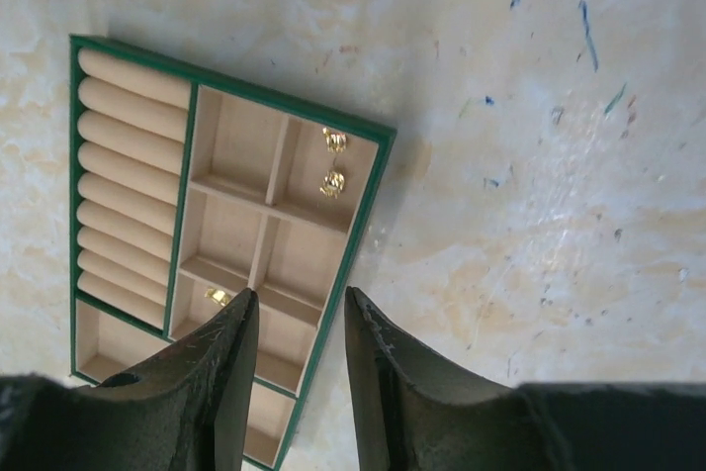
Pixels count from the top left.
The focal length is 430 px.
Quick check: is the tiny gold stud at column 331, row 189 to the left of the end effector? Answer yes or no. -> No
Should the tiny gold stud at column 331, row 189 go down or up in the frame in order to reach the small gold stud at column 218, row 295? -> Down
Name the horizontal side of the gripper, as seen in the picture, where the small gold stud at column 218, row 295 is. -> Left
